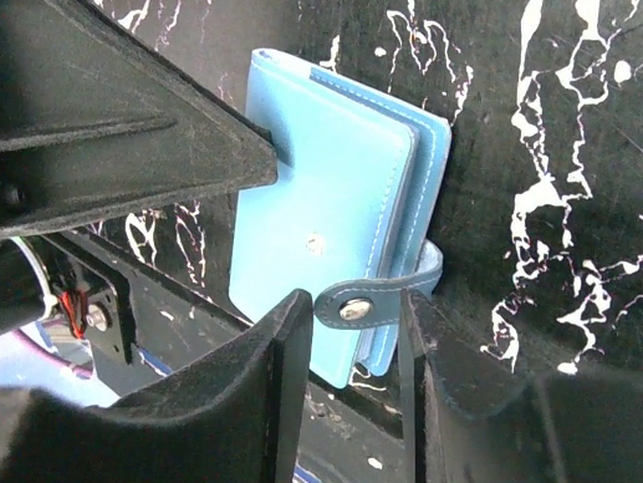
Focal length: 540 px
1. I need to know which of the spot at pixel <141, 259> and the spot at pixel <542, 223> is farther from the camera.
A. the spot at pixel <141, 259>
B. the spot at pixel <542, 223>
A.
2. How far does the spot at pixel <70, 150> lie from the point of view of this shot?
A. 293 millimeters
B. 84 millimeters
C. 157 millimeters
C.
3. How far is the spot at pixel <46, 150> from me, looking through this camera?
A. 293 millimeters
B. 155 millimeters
B.
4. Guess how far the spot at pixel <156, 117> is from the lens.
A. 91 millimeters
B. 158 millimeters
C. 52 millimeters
B.
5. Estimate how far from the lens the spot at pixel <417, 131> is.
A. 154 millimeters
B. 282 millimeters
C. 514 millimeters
A.
